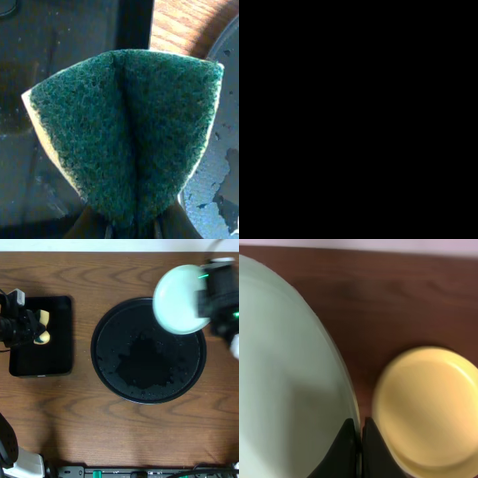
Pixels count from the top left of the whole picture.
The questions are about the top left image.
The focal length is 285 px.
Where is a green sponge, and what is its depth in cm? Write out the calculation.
Pixel: (126, 137)
Opposite edges: (92, 57), (189, 177)
Size in pixels = √((189 - 92)² + (177 - 57)²) = 154 px
True size ≈ 4.6 cm
Distance = focal length · true size / size in pixels = 285 · 4.6 / 154 = 8.5 cm
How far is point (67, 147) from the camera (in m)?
0.075
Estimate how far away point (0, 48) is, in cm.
19.5
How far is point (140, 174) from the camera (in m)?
0.079
